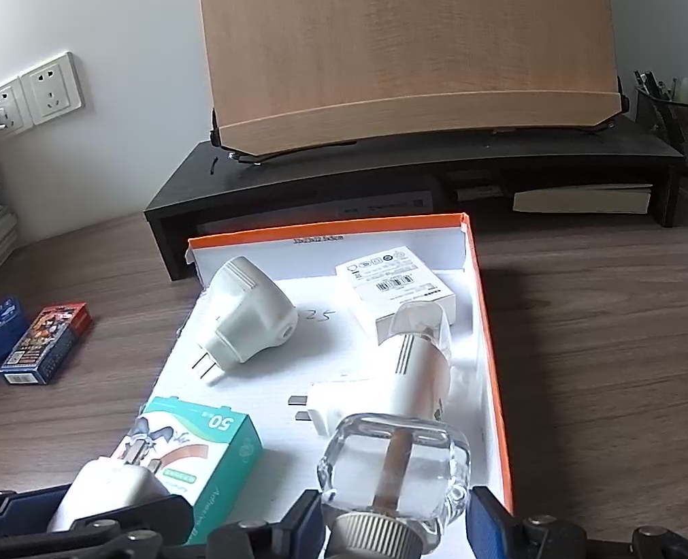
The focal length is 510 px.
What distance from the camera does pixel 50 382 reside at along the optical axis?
378 millimetres

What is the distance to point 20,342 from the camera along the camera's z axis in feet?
1.331

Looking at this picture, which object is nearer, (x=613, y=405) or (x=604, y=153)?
(x=613, y=405)

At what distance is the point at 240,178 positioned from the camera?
1.478ft

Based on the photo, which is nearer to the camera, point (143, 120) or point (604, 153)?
point (604, 153)

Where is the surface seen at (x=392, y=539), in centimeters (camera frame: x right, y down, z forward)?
(1.1, 6.4, 11.3)

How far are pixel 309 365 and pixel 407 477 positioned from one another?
20.7cm

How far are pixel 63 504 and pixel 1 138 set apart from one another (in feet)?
2.171

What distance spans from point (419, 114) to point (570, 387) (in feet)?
0.916

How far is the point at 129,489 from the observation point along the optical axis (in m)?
0.157

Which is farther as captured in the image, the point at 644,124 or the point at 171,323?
the point at 644,124

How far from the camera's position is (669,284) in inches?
13.87

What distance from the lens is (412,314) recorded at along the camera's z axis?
304 millimetres

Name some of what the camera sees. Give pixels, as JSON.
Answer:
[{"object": "clear glass bottle", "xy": [397, 466]}]

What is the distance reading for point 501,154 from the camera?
41.1 centimetres

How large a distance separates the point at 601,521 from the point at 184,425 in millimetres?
227

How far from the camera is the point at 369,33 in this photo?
43.8 centimetres

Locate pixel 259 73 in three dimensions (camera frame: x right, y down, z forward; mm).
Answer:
(-82, -199, 454)
